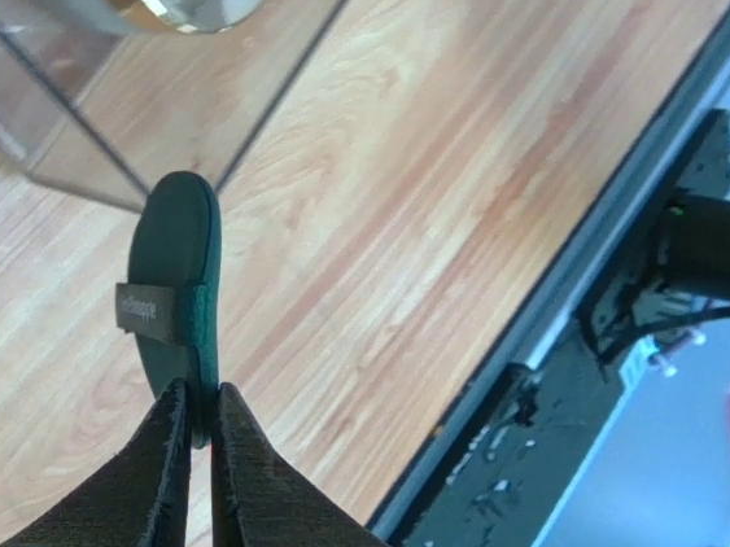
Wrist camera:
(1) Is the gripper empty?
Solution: No, the gripper is holding a dark green object.
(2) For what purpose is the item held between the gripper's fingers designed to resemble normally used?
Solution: It resembles a slipper, which is normally worn on the foot.
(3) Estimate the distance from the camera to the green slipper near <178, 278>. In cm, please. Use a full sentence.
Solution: The camera is separated from the green slipper near <178, 278> by 13.0 centimetres.
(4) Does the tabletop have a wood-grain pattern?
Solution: Yes, the tabletop has a wood-grain pattern.
